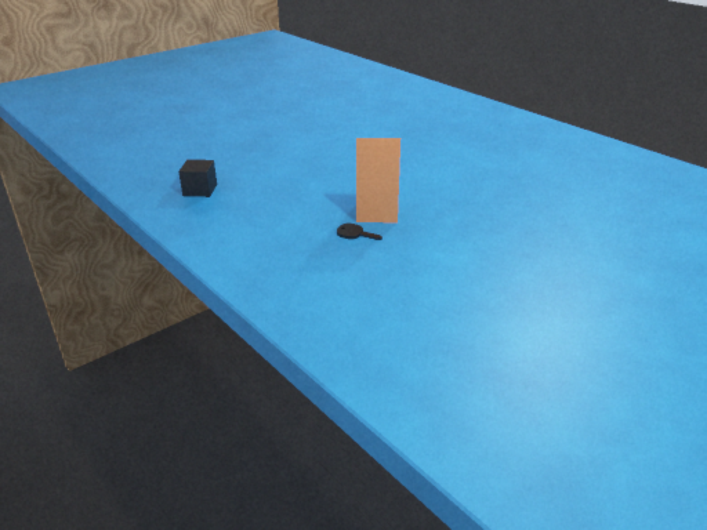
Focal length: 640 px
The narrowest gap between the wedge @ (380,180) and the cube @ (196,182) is 17 centimetres.
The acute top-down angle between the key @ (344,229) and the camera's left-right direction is 25°.
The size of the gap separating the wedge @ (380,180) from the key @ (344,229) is 1 centimetre.
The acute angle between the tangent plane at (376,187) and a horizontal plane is 90°.
